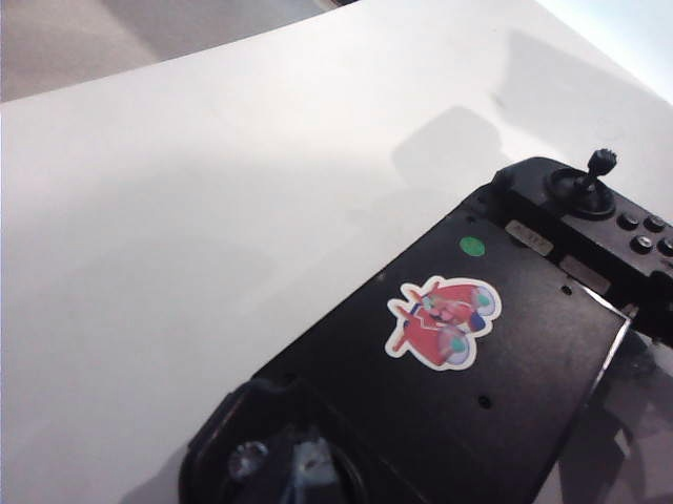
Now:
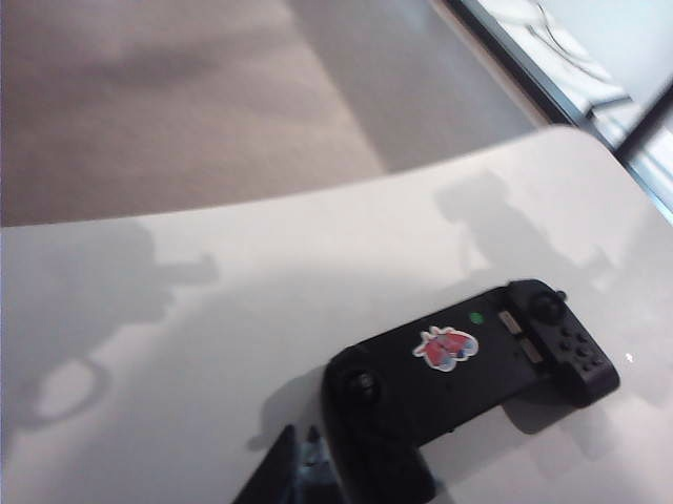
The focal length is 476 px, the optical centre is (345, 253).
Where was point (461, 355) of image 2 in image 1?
[477, 324]
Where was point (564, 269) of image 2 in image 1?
[541, 142]
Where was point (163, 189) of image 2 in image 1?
out of view
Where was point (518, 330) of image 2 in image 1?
[549, 246]
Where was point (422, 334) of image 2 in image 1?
[390, 306]
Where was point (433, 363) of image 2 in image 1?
[434, 360]
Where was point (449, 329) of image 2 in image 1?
[435, 280]
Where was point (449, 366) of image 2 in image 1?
[466, 355]
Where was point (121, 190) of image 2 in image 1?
out of view
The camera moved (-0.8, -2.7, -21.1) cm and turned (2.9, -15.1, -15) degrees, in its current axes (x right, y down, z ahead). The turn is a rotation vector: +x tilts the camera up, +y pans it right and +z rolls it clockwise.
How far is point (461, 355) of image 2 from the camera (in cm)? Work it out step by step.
Match in image 1: (477, 324)
Lens distortion: small
Corrected for the turn = (477, 324) rotated by (-2.9, 15.1, 15) degrees = (597, 412)
Disparity in x = 597 - 461 = 136 px
Pixels from centre = 597 - 345 = 252 px
Depth = (focal length * move right - pixels from centre * move ahead) / disparity = (476 * (-0.8) - 252 * (-21.1)) / 136 = (-380.8 - (-5317.2)) / 136 = 4936.4 / 136 = 36.3 cm
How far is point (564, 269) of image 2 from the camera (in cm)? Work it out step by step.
Match in image 1: (541, 142)
Lens distortion: small
Corrected for the turn = (541, 142) rotated by (-2.9, 15.1, 15) degrees = (730, 231)
Disparity in x = 730 - 564 = 166 px
Pixels from centre = 730 - 345 = 385 px
Depth = (focal length * move right - pixels from centre * move ahead) / disparity = (476 * (-0.8) - 385 * (-21.1)) / 166 = (-380.8 - (-8123.5)) / 166 = 7742.7 / 166 = 46.6 cm
